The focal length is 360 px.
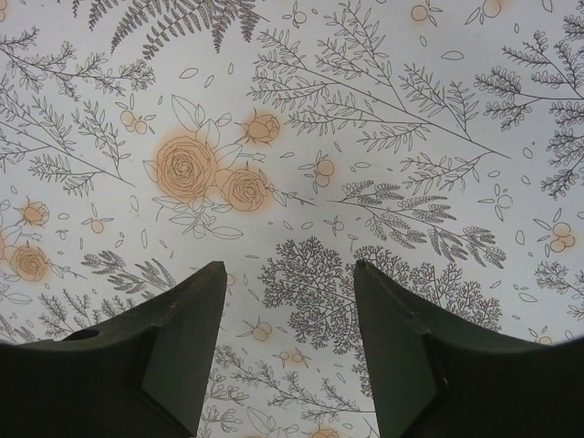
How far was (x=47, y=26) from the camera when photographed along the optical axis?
0.220 metres

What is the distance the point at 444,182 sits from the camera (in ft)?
0.689

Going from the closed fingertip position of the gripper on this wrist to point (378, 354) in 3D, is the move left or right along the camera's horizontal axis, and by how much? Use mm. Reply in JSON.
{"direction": "right", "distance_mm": 28}

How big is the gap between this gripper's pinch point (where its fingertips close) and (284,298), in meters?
0.095

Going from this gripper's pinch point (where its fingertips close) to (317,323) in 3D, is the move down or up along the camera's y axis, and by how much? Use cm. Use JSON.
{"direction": "down", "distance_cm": 4.8}

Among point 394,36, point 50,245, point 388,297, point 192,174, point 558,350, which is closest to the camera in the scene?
point 558,350

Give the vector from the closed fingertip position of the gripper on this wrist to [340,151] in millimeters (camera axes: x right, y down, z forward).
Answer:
(30, -61, 65)

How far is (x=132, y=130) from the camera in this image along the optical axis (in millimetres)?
227

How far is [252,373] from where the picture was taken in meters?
0.254

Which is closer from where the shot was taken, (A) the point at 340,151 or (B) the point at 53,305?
(A) the point at 340,151

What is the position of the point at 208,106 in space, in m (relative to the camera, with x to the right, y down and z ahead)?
(-0.051, -0.071, 0.218)

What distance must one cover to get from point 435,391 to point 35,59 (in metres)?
0.283

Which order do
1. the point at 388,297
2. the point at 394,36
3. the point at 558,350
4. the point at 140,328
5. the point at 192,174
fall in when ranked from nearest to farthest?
the point at 558,350 → the point at 140,328 → the point at 388,297 → the point at 394,36 → the point at 192,174

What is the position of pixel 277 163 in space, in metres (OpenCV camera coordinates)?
(-0.009, -0.036, 0.220)

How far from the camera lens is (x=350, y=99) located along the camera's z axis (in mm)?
207

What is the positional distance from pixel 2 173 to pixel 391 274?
0.273 meters

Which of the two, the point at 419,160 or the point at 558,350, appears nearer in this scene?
the point at 558,350

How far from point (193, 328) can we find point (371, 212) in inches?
5.69

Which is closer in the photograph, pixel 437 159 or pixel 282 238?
pixel 437 159

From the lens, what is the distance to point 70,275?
0.840 ft

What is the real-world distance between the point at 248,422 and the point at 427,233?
0.188 meters

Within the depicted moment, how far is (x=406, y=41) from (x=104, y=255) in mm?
236

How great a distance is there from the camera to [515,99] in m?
0.196

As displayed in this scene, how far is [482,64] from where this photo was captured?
194 millimetres

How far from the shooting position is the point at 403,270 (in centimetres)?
22.4

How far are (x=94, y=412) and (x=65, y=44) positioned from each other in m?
0.243

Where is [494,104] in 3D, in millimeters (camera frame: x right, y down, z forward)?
(112, -66, 198)
